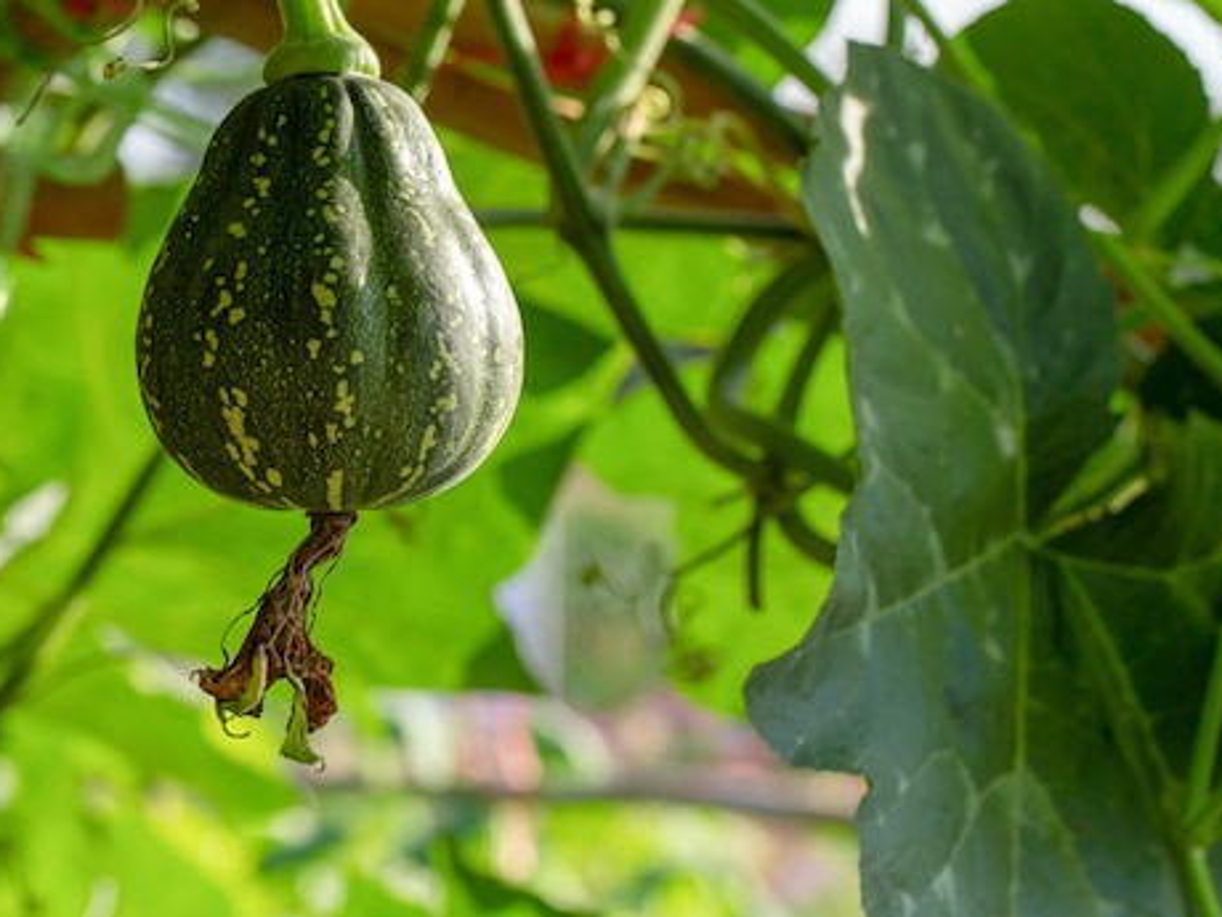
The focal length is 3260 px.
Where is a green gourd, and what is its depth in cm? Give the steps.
Location: (325, 309)
Edge pixels: (320, 75), (336, 511)
Apparent size = sqrt((336 - 320)**2 + (511 - 75)**2) = 436 px
Physical size ~ 10.8 cm
Depth = focal length * physical size / apparent size = 3260 * 10.8 / 436 = 80.8 cm
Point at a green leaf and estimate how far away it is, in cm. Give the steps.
Location: (1093, 89)
Edge pixels: (1008, 1), (1167, 168)
Apparent size = sqrt((1167 - 1008)**2 + (168 - 1)**2) = 231 px
Physical size ~ 9.0 cm
Depth = focal length * physical size / apparent size = 3260 * 9.0 / 231 = 127.0 cm
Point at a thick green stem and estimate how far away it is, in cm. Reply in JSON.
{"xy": [575, 171], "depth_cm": 107.1}
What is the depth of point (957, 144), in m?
1.081
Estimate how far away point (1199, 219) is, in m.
1.267
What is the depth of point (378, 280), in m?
0.801
